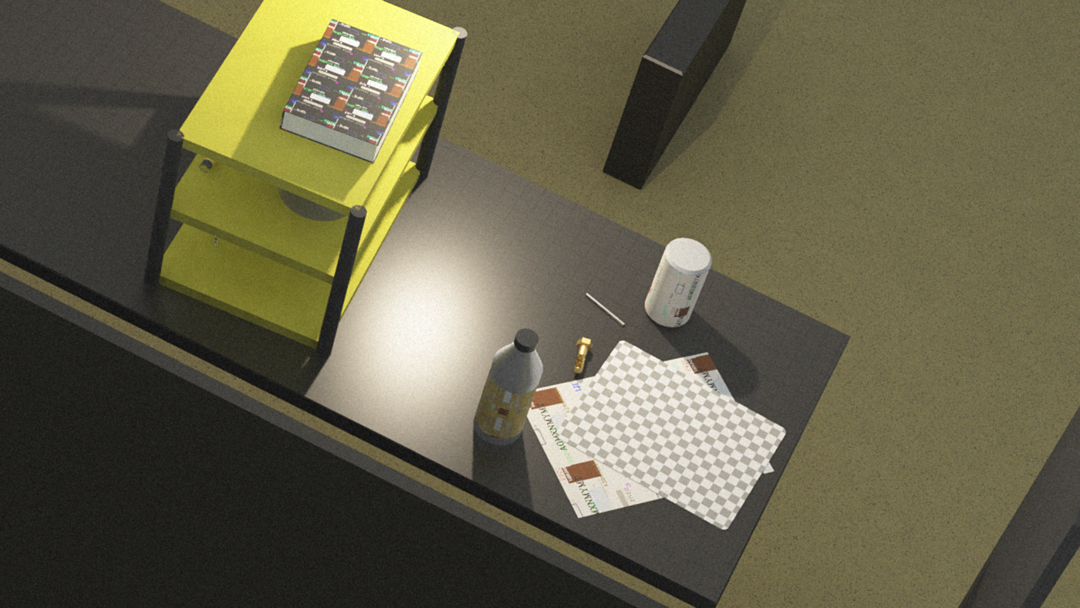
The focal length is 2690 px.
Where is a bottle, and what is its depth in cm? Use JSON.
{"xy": [509, 390], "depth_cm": 346.1}
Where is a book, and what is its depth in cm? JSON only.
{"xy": [351, 91], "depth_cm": 345.4}
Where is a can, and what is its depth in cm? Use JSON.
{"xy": [678, 282], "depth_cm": 367.2}
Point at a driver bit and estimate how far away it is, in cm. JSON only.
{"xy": [605, 309], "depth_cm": 373.6}
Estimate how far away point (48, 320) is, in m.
3.180
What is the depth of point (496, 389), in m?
3.471
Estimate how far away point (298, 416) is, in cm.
442.1
